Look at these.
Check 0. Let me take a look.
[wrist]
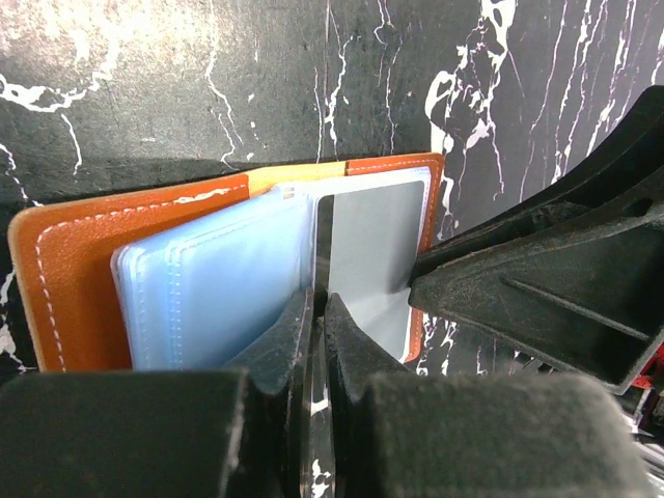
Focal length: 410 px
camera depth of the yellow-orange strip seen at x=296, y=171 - 13 centimeters.
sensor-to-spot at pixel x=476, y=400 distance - 3 centimeters.
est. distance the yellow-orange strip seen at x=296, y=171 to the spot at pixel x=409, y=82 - 6 centimeters.
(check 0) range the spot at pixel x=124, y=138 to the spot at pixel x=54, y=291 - 4 centimeters.
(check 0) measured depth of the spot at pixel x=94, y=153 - 10 centimeters.
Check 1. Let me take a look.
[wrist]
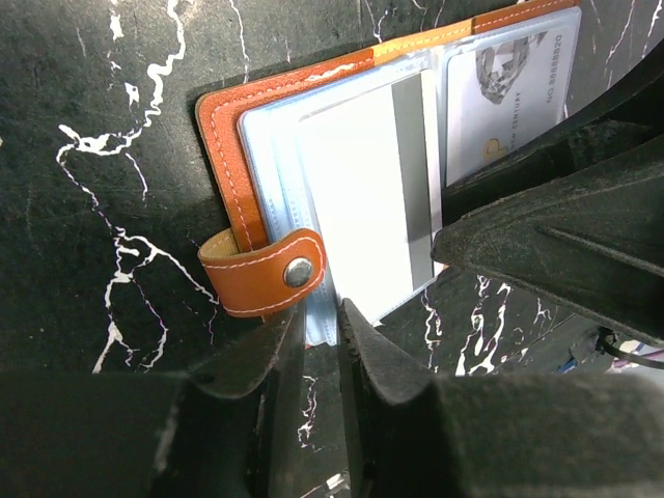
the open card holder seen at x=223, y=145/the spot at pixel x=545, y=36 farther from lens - The spot at pixel x=545, y=36.
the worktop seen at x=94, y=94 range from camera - 10 centimeters.
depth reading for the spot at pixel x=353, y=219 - 14 centimeters.
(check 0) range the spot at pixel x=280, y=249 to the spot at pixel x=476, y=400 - 10 centimeters.
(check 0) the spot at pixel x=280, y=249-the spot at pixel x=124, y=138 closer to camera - The spot at pixel x=124, y=138.
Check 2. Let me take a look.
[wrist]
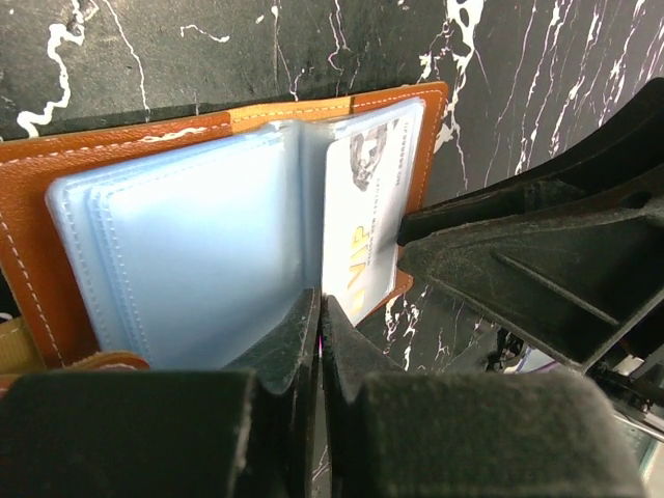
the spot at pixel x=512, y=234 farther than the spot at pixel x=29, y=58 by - 7 centimeters.
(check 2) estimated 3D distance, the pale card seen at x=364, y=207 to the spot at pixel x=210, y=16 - 8 centimeters.
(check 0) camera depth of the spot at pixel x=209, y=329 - 11 centimeters.
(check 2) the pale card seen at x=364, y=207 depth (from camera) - 15 centimeters.
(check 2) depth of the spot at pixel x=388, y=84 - 15 centimeters.
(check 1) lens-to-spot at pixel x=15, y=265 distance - 10 centimeters.
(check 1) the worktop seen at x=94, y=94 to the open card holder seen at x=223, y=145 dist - 3 centimeters.
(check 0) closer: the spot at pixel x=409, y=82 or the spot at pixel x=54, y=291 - The spot at pixel x=54, y=291.
